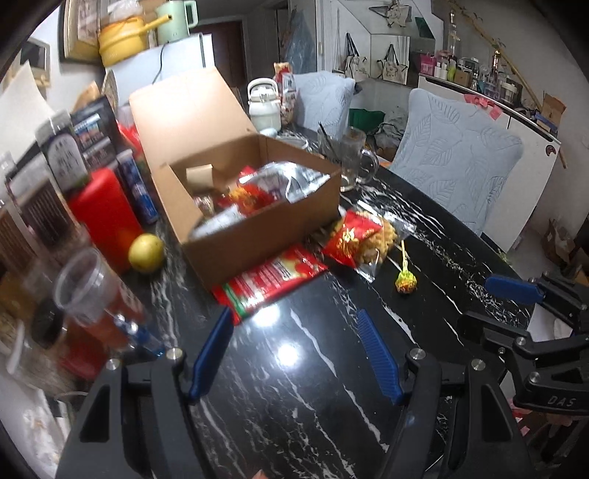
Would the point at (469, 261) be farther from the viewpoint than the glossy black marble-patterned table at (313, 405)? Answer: Yep.
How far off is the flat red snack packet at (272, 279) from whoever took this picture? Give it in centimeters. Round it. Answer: 27cm.
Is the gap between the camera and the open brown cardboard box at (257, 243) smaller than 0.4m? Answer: Yep.
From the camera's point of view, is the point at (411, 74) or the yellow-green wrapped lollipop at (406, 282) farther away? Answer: The point at (411, 74).
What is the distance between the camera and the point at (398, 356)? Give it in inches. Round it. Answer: 3in.
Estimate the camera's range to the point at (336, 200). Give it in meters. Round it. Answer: 0.33m.
